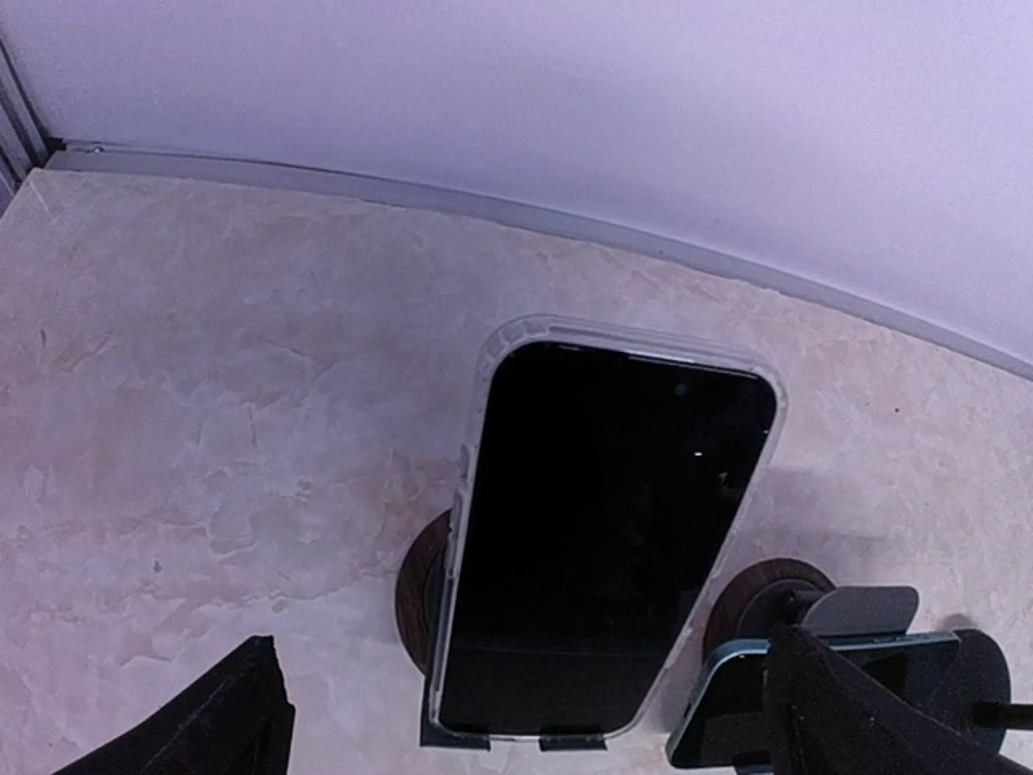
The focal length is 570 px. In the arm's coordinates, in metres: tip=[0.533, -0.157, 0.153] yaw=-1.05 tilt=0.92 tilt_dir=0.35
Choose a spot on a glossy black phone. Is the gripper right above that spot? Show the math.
Glossy black phone: at (618, 459)
Spot straight below the gripper: (474, 660)
Offset right in the picture ≈ 0.025 m
Offset up in the picture ≈ 0.046 m
Picture right, in the arm's axes = (cos(yaw), sin(yaw)) = (cos(-1.05), sin(-1.05)) = (0.498, -0.867)
Picture up, in the arm's axes = (-sin(yaw), cos(yaw)) = (0.867, 0.498)
Move = offset right × picture right + offset up × picture up = 0.025 × (0.498, -0.867) + 0.046 × (0.867, 0.498) = (0.052, 0.001) m
New position = tip + move = (0.533, -0.157) + (0.052, 0.001) = (0.585, -0.156) m
Distance to move = √(0.052² + 0.001²) = 0.052 m
Lined up (within 0.02 m)? 0.052 ≥ 0.02, so no
